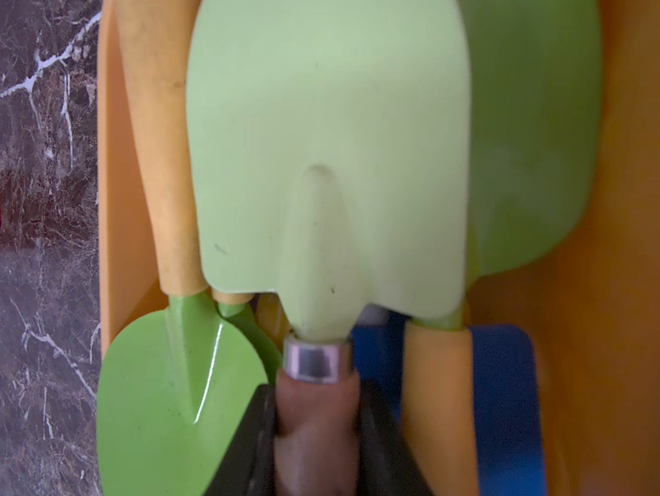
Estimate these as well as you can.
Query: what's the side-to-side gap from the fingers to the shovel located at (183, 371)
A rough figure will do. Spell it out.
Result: Five centimetres left
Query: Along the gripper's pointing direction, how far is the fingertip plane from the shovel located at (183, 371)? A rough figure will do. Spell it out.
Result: Two centimetres
